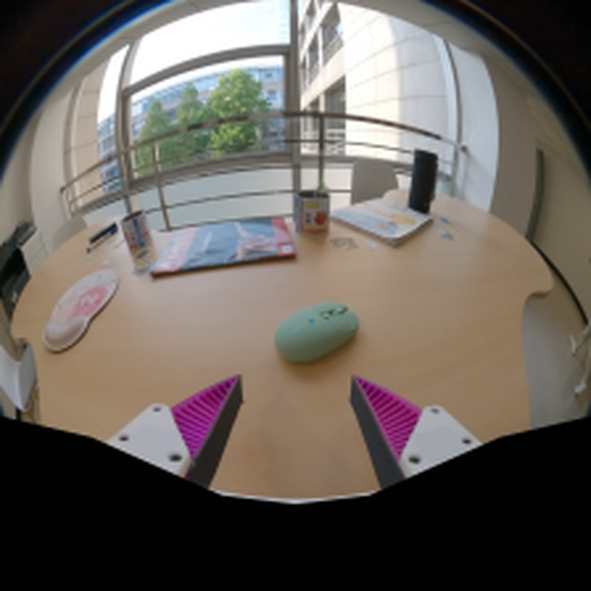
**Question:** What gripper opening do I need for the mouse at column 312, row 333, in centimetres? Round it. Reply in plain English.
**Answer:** 5 cm

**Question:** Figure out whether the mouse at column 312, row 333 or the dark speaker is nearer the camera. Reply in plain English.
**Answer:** The mouse is in front.

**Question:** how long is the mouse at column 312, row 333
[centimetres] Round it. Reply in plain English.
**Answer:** Around 9 cm, longest side.

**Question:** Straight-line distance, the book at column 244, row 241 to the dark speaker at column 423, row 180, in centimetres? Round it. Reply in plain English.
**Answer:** approx 57 cm

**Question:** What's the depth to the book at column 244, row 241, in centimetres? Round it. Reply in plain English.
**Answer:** The book at column 244, row 241 sits about 45 cm away.

